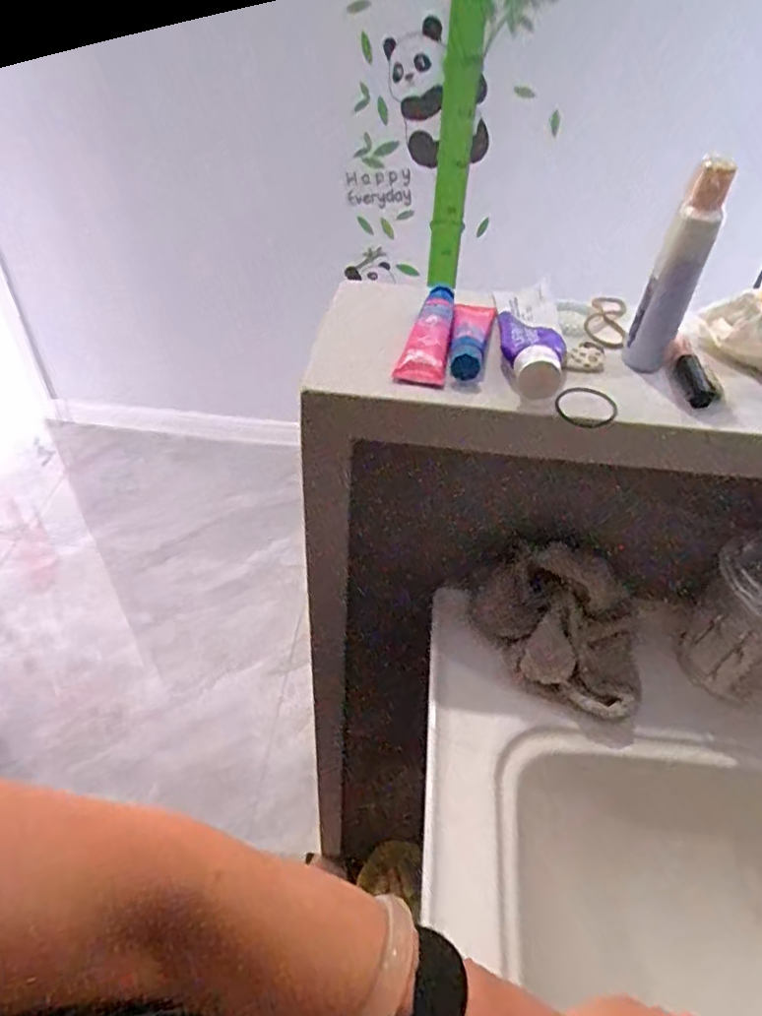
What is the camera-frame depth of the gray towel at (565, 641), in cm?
52.3
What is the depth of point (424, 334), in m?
0.472
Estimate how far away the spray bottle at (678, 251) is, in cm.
43.8
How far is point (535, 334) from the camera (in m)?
0.472
